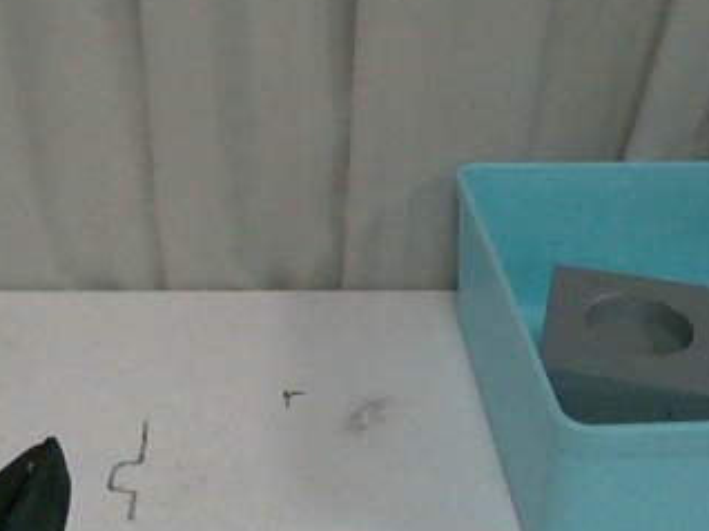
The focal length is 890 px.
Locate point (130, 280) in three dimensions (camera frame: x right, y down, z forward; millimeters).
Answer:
(-149, 10, 590)

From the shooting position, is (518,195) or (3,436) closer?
(3,436)

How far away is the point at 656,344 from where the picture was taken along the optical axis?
43.5 cm

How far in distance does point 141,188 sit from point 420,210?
174 mm

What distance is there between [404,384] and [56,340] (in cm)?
21.6

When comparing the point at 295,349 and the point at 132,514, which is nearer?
the point at 132,514

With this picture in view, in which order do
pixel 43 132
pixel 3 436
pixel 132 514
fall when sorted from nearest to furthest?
1. pixel 132 514
2. pixel 3 436
3. pixel 43 132

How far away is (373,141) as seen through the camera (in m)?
0.526

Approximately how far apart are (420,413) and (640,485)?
0.528 ft

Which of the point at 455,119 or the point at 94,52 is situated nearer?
the point at 94,52

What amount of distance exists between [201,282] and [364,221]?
0.118 meters

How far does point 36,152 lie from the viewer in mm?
522

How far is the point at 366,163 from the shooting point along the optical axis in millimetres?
535

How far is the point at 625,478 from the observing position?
1.156 feet

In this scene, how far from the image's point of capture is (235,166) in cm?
53.6

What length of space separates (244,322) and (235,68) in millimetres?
162

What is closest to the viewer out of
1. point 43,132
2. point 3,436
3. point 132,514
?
point 132,514

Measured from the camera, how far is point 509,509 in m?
0.438

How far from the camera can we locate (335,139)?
0.533 m

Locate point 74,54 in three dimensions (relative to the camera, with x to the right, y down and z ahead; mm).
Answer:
(-155, -117, 489)

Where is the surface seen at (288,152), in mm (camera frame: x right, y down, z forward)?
(-40, -68, 536)

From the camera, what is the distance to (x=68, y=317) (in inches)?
22.27

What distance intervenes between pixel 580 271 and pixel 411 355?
12.4 centimetres
